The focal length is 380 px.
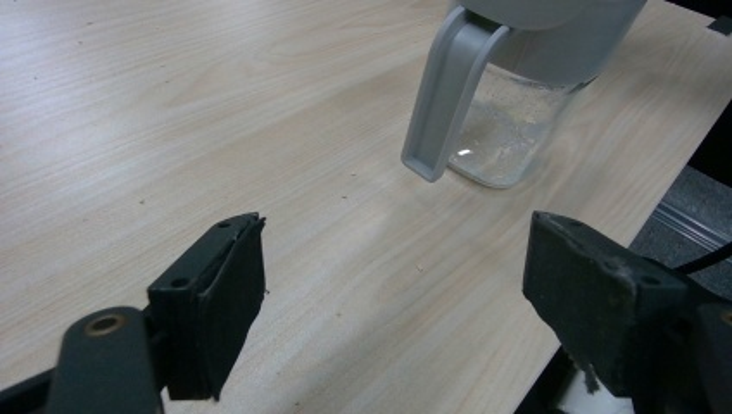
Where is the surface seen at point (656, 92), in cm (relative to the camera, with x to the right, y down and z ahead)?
(23.3, -9.3, 29.8)

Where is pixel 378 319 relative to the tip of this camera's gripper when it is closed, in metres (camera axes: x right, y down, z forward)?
(-0.004, 0.039, 0.042)

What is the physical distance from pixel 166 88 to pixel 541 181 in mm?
237

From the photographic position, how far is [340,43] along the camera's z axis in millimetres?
293

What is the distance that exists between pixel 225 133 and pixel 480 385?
0.182m

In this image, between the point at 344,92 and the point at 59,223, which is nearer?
the point at 59,223

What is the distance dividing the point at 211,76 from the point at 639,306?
260mm

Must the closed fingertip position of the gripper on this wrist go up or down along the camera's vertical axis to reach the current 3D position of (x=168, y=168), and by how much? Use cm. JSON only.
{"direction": "up", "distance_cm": 2.8}

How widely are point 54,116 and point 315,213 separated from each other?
16.1cm

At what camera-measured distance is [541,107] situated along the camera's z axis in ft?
0.563

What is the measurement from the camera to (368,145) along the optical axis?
222 millimetres

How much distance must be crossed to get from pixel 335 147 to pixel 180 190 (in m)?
0.086

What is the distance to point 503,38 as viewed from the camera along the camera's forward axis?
0.136 metres

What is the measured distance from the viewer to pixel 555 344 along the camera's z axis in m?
0.157

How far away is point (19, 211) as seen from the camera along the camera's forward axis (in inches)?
6.66

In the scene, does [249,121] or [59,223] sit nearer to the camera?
[59,223]

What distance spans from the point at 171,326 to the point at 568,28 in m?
0.160

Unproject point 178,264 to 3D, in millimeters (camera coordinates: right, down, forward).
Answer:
(-37, 11, 74)

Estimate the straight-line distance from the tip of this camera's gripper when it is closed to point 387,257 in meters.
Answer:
0.063

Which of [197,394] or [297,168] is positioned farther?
[297,168]

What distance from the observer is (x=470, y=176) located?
0.684ft

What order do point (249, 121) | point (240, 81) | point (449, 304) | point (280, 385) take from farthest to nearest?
point (240, 81) > point (249, 121) > point (449, 304) > point (280, 385)

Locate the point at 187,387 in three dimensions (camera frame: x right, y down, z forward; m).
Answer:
(-0.034, 0.034, 0.070)

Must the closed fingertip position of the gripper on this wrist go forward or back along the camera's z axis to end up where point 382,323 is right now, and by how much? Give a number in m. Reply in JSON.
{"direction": "forward", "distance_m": 0.041}

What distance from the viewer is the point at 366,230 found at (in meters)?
0.183

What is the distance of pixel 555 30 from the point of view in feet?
0.459

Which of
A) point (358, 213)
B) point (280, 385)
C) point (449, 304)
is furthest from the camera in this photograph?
point (358, 213)
